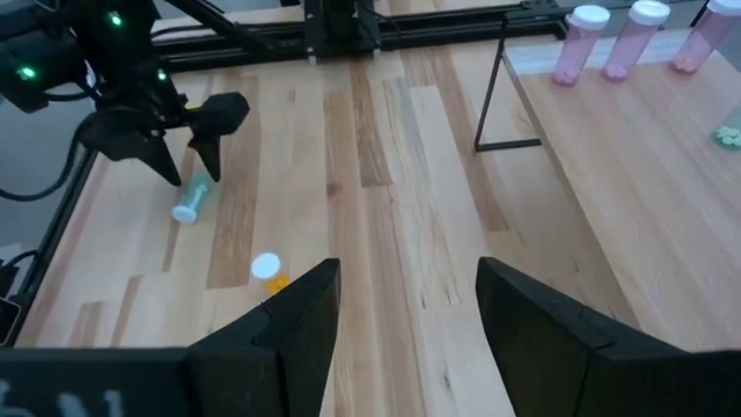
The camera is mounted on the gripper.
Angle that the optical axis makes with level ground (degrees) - 55°
